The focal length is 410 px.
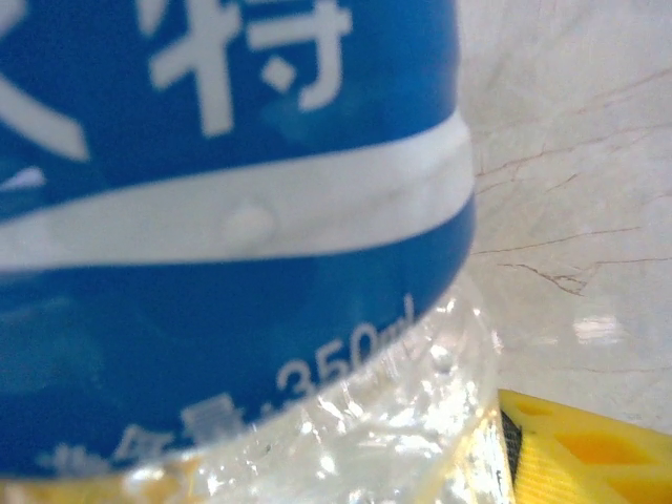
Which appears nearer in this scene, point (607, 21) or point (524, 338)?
point (607, 21)

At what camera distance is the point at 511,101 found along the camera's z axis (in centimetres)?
10.0

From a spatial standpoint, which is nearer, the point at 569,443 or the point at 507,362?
the point at 569,443

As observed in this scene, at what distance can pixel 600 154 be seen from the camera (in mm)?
98

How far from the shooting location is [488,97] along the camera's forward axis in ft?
0.331

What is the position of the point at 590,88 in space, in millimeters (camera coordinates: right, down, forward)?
(60, -38, 94)

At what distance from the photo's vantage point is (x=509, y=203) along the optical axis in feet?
0.352

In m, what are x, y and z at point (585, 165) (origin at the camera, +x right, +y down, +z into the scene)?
(0.062, -0.021, 0.100)

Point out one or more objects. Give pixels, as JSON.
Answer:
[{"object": "blue-labelled bottle", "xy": [231, 210]}]

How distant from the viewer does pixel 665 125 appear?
93 millimetres

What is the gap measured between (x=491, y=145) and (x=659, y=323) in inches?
2.52

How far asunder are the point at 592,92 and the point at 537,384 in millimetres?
80

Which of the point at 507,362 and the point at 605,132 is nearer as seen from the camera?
the point at 605,132

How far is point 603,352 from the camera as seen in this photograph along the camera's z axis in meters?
0.113

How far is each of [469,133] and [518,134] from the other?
1.1cm

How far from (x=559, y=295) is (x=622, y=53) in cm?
6.0

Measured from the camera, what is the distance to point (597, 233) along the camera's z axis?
0.104 m

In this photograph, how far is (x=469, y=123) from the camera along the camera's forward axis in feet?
0.341
